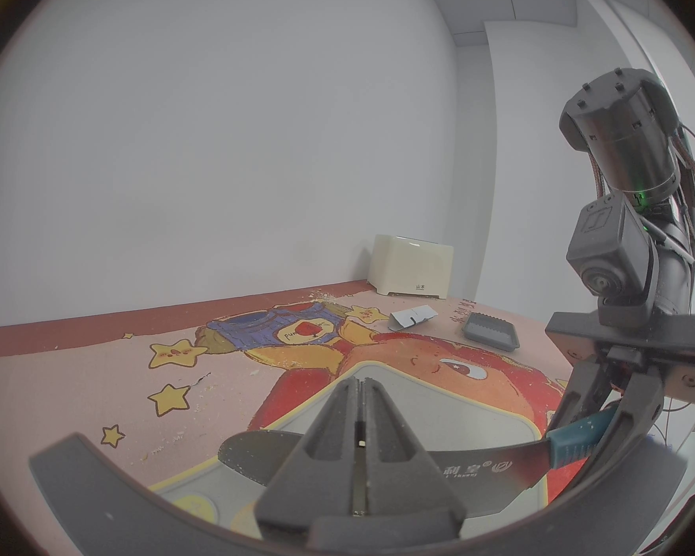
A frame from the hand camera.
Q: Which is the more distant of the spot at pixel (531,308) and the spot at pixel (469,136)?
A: spot at pixel (469,136)
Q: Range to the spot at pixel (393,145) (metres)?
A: 0.654
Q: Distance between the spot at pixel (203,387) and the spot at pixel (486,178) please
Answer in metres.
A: 1.590
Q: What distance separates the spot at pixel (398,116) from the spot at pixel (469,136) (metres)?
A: 0.949
